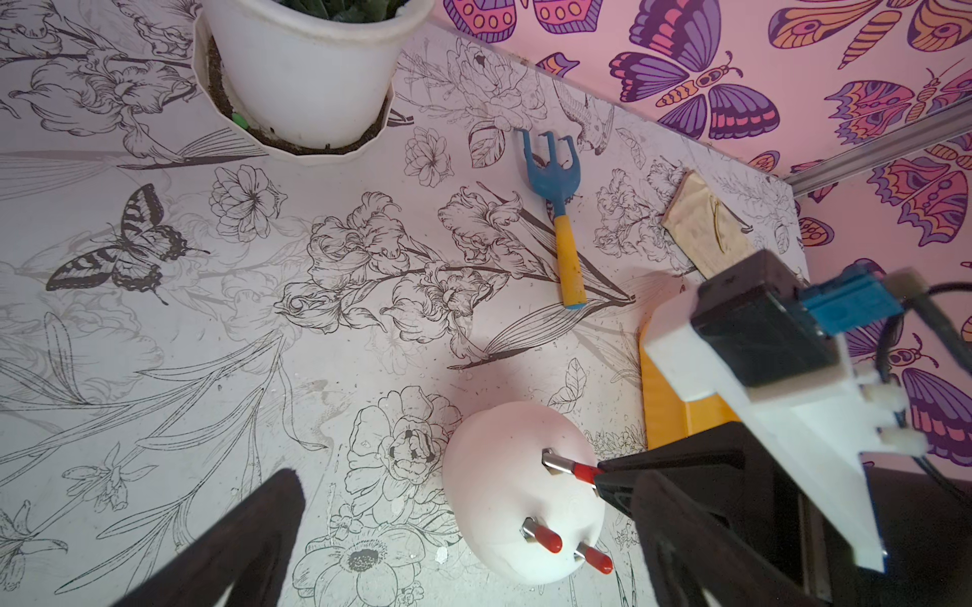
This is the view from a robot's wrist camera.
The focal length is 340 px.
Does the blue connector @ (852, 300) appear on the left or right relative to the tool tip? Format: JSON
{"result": "right"}

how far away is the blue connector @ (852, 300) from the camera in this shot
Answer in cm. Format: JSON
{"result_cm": 9.6}

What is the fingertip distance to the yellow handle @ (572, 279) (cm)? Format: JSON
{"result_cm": 31.9}

